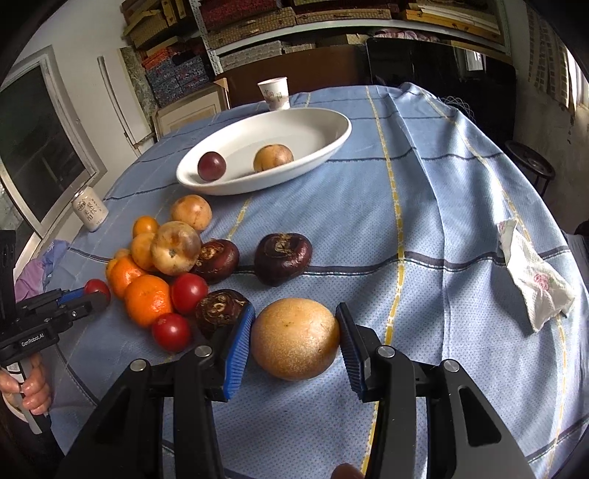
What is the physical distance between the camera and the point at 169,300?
0.154 metres

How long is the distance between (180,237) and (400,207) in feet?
0.618

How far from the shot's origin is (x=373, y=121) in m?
0.337

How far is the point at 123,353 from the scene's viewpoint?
14.4cm

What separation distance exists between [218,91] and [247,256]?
4.561ft

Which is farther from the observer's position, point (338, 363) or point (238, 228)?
point (238, 228)

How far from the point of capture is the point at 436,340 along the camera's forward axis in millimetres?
110

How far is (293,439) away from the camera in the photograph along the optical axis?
0.305 feet

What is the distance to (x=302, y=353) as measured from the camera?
0.308ft

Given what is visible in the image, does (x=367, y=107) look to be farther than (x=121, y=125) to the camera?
No

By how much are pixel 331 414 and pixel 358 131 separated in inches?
14.30

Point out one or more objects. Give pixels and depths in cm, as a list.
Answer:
- blue cloth (441,206): 17.9 cm

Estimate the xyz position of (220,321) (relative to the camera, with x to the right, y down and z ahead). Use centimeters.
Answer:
(-4.8, 4.4, 13.4)

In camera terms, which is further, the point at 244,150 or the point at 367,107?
the point at 367,107

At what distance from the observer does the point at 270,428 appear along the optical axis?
9.9cm

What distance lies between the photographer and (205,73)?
3.555 feet

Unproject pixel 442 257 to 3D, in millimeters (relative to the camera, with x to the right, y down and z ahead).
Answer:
(109, 5, 145)

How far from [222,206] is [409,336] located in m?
0.231
